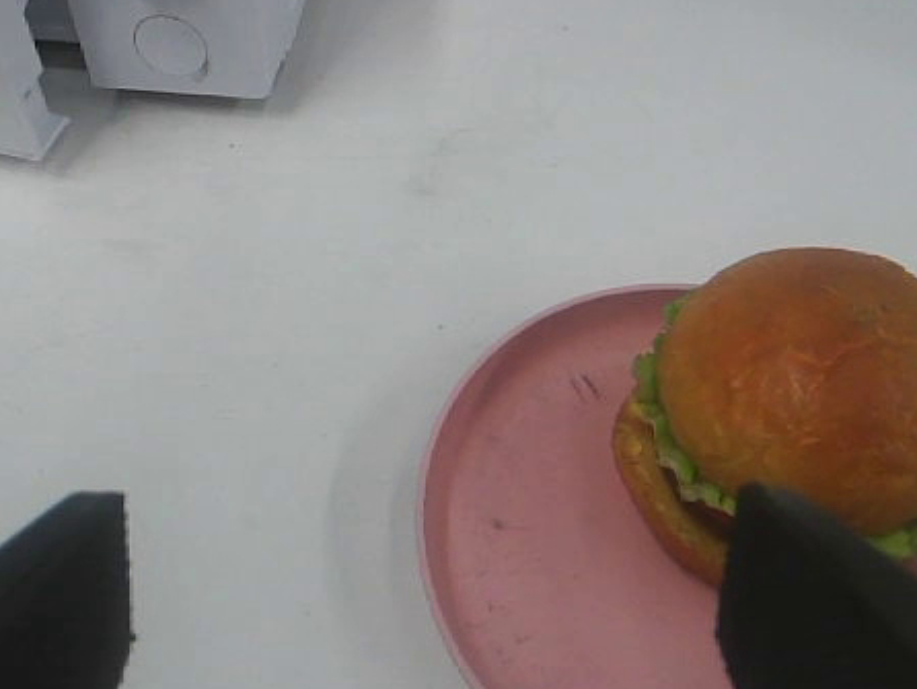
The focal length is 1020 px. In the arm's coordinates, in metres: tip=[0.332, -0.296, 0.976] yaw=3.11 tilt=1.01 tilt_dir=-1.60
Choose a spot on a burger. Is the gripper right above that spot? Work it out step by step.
Burger: pixel (821, 391)
Where the gripper would land: below the image
Error right in the image ≈ 0.124 m
Error up in the image ≈ 0.117 m
Image right, in the arm's axes = (cos(yaw), sin(yaw)) = (cos(3.11), sin(3.11)) = (-1.000, 0.032)
Image up, in the arm's axes = (-sin(yaw), cos(yaw)) = (-0.032, -1.000)
Move = error right · image right + error up · image up = 0.124 · (-1.000, 0.032) + 0.117 · (-0.032, -1.000) = (-0.128, -0.113) m
Goal = tip + move = (0.332, -0.296) + (-0.128, -0.113) = (0.204, -0.409) m
Distance to move = √((-0.128)² + (-0.113)²) = 0.171 m
Lined up (within 0.02 m)? 0.171 ≥ 0.02, so no
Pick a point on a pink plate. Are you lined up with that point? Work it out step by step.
Pink plate: pixel (527, 541)
Where the gripper would land: below the image
Error right in the image ≈ 0.046 m
Error up in the image ≈ 0.109 m
Image right, in the arm's axes = (cos(yaw), sin(yaw)) = (cos(3.11), sin(3.11)) = (-1.000, 0.032)
Image up, in the arm's axes = (-sin(yaw), cos(yaw)) = (-0.032, -1.000)
Move = error right · image right + error up · image up = 0.046 · (-1.000, 0.032) + 0.109 · (-0.032, -1.000) = (-0.049, -0.108) m
Goal = tip + move = (0.332, -0.296) + (-0.049, -0.108) = (0.283, -0.404) m
Distance to move = √((-0.049)² + (-0.108)²) = 0.119 m
Lined up (within 0.02 m)? 0.119 ≥ 0.02, so no
